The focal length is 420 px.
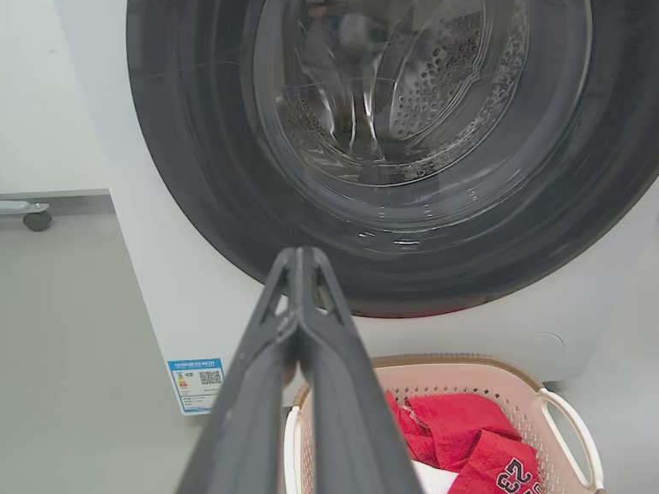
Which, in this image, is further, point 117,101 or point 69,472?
point 69,472

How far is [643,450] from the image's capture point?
1.995ft

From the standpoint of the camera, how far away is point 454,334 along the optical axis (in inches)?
21.78

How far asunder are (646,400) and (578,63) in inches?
22.41

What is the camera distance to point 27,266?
0.940 meters

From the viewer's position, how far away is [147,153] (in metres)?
0.385

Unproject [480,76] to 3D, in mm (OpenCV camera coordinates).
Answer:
(146, -165, 415)

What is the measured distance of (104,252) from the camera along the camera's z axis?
99.3 centimetres

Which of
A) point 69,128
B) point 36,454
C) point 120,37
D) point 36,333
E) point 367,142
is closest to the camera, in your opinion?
point 120,37

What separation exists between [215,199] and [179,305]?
0.539 ft

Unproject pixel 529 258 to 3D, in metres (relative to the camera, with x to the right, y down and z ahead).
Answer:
(0.213, 0.012, 0.464)

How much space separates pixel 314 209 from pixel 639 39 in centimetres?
31.4

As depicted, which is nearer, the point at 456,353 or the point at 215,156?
the point at 215,156

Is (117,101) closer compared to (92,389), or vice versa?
(117,101)

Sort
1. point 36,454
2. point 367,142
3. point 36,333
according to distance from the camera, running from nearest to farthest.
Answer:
point 367,142
point 36,454
point 36,333

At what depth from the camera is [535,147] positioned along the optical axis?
1.421 feet

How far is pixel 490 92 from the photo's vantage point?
16.72 inches

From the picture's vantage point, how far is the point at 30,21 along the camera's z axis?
84.3 centimetres

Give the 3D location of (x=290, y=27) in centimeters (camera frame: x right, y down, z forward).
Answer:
(-3.3, -18.6, 35.2)

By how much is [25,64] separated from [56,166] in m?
0.258

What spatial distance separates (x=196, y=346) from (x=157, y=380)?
219 mm

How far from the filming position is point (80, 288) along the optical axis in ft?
2.879

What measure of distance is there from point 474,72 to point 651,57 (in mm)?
143
